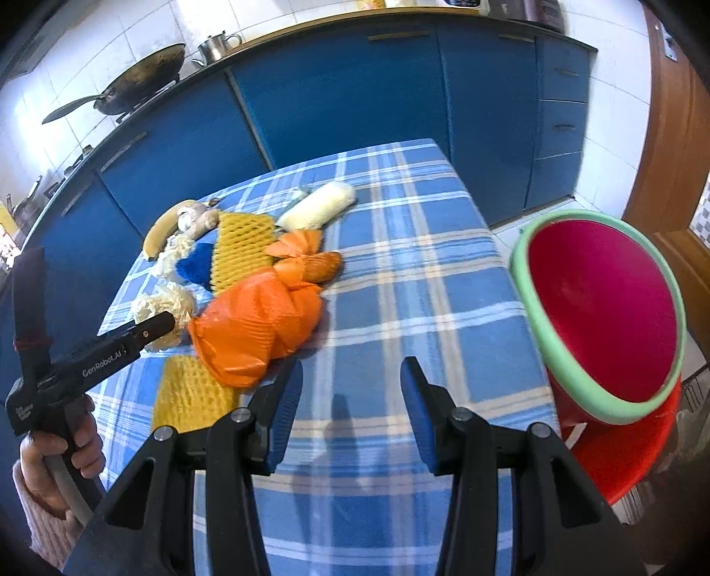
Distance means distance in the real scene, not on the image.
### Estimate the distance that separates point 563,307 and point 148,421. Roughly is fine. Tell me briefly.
They're about 56 centimetres apart.

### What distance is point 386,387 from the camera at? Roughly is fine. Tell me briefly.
It's roughly 17 centimetres from the lens.

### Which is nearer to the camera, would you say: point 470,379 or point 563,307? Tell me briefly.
Looks like point 470,379.

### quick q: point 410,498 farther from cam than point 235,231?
No.

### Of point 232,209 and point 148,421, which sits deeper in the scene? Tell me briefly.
Point 232,209 is further.

